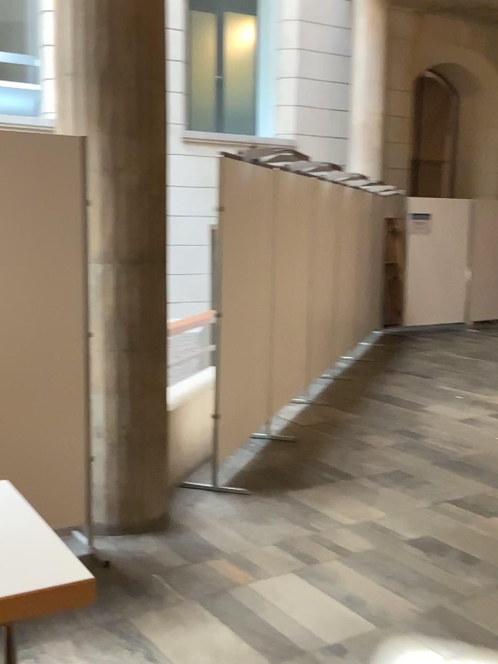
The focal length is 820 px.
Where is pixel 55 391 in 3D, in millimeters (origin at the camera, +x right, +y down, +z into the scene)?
(-885, 270, 3743)

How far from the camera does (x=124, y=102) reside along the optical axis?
383cm

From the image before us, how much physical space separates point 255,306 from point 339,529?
4.82 feet

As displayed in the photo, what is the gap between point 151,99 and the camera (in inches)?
153

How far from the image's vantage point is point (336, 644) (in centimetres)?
306

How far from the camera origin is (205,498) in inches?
183

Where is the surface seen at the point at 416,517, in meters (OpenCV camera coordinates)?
(0.91, 1.00, 4.40)

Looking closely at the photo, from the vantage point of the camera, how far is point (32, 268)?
361cm

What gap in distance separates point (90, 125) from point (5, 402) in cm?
133

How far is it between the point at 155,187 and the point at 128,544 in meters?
1.73

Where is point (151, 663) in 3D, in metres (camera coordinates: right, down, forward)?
(-0.35, 1.18, 2.90)

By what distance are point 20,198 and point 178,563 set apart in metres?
1.78

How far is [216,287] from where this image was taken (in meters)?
4.64

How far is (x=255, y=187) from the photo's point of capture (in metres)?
4.83

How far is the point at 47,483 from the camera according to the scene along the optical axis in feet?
12.4

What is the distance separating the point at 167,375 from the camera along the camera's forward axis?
434cm

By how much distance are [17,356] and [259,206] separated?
1884mm
